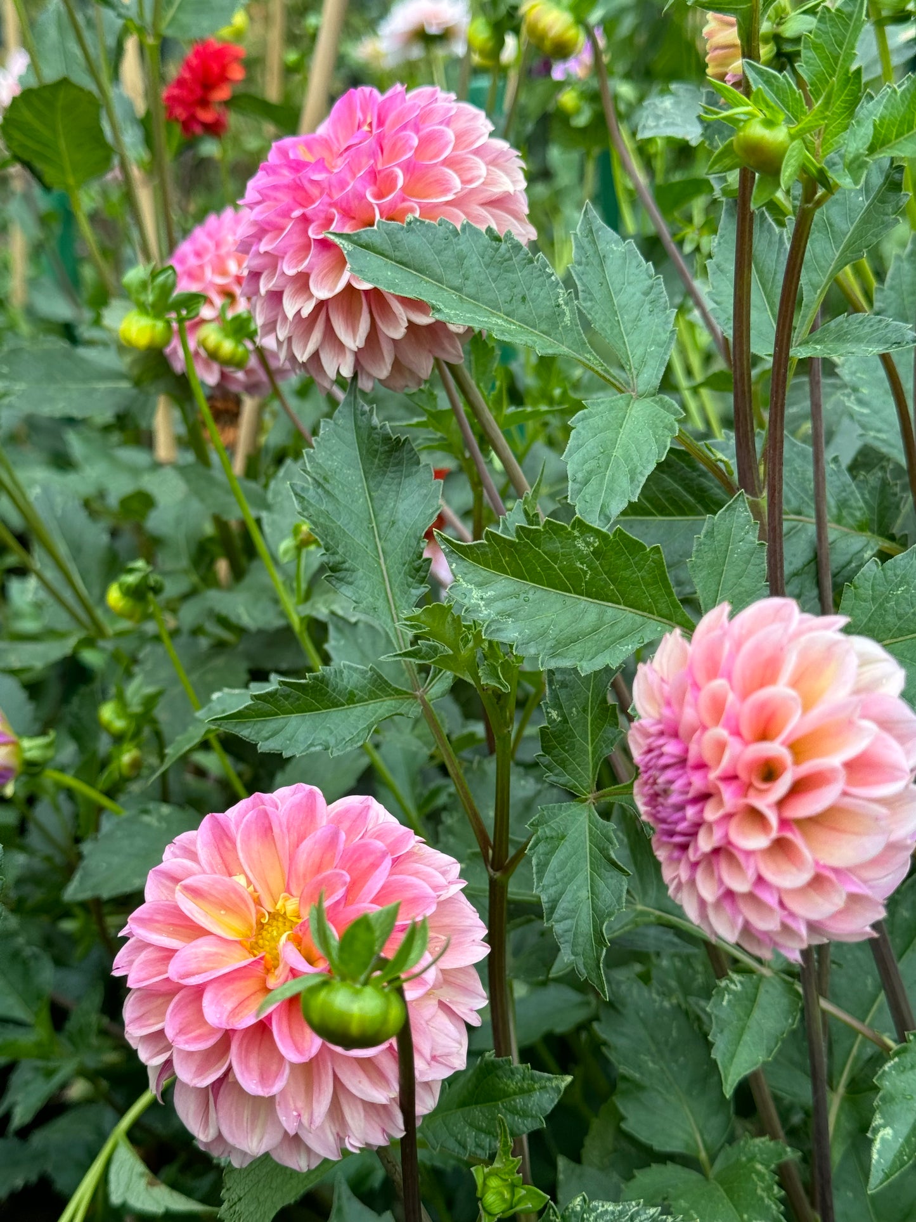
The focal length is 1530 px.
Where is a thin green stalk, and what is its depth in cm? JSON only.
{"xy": [782, 387], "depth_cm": 44.6}
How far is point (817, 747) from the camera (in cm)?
38.9
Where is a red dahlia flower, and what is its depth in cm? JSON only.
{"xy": [204, 87], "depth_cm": 94.8}
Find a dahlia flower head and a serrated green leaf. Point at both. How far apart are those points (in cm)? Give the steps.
Dahlia flower head: pixel (264, 946), depth ≈ 46.1 cm
Serrated green leaf: pixel (473, 281), depth ≈ 47.2 cm
Difference in the image plane ≈ 21.2 cm
Depth difference = 47.2 - 46.1 = 1.1 cm
Distance = √(difference in the image plane² + depth difference²) = √(21.2² + 1.1²) = 21.2 cm
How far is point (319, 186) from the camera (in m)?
0.521
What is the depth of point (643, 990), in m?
0.577
